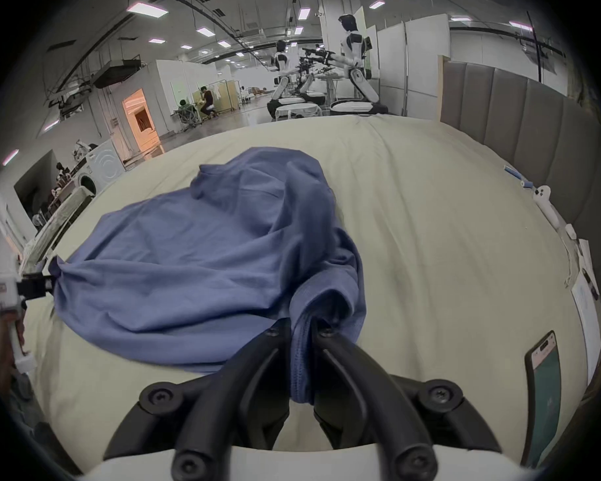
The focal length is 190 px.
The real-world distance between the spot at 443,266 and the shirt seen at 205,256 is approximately 0.231 m.
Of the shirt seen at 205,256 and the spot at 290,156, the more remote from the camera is the spot at 290,156.
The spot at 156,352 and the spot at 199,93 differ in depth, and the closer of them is the spot at 156,352.
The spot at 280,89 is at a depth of 2.762 m.
